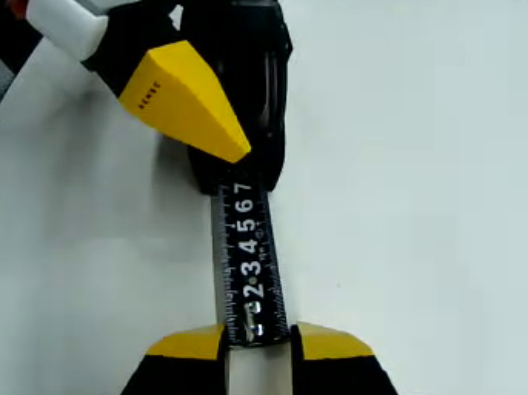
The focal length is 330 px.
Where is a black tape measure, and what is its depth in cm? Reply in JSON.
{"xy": [256, 321], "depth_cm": 11.6}
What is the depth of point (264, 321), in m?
0.12
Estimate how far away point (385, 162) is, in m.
0.17
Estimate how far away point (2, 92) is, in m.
0.23
